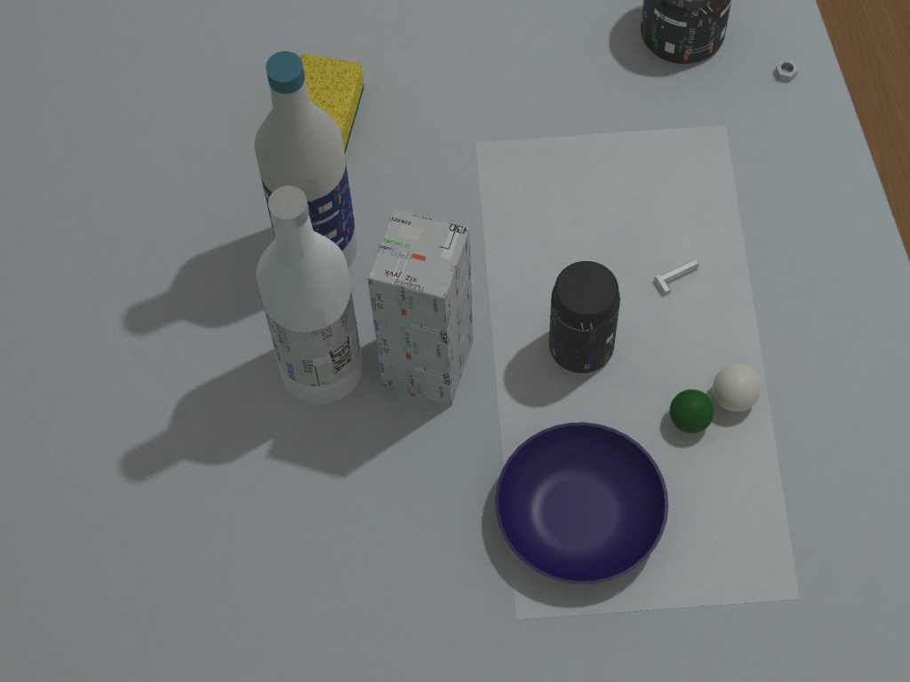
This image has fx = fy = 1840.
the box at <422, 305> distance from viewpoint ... 4.9 ft
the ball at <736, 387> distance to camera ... 5.4 ft
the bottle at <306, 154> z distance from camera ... 5.1 ft
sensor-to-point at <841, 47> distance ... 9.2 ft
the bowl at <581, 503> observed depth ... 5.3 ft
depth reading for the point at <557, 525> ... 5.3 ft
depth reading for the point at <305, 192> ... 5.2 ft
